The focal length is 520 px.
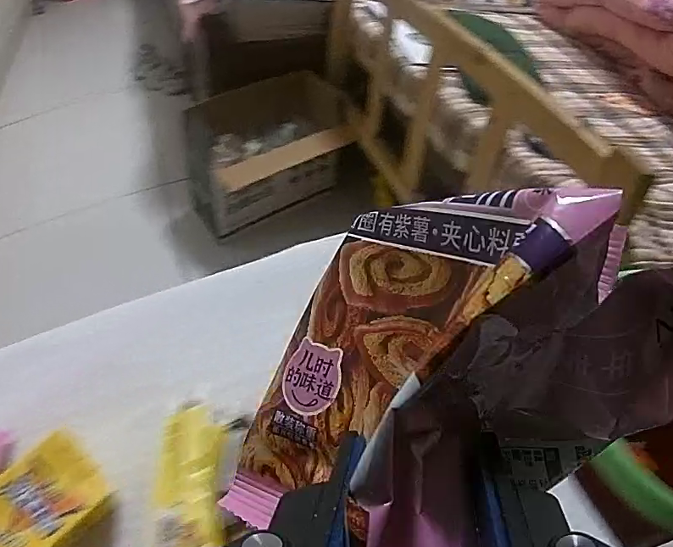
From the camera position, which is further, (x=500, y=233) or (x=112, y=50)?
(x=112, y=50)

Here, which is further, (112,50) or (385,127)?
(112,50)

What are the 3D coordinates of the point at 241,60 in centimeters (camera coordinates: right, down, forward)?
(-21.2, -45.2, 103.7)

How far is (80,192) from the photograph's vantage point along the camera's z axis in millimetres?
1207

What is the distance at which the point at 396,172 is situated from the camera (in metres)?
0.920

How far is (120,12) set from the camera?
2090mm

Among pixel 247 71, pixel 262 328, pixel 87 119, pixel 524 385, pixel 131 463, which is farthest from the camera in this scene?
pixel 87 119

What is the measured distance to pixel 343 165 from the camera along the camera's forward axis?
118.4 centimetres

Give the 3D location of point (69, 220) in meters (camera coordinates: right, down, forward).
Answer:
(-0.649, -0.137, 1.139)

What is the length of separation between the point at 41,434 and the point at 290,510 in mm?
323

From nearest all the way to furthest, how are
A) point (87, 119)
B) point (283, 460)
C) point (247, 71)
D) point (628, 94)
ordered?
point (283, 460)
point (628, 94)
point (247, 71)
point (87, 119)

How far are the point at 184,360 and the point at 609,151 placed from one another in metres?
0.421

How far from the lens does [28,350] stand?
0.369m

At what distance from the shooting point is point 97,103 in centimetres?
150.2

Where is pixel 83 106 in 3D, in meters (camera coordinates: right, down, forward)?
(-0.834, -0.548, 1.494)

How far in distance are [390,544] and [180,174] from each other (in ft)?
4.140

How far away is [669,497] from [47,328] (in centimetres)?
104.8

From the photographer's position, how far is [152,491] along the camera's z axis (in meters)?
0.305

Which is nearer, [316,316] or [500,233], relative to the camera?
[500,233]

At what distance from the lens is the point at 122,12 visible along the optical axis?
2091 millimetres

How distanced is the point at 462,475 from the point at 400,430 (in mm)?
22

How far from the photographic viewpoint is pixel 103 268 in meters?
1.041

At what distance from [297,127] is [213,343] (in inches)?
32.23
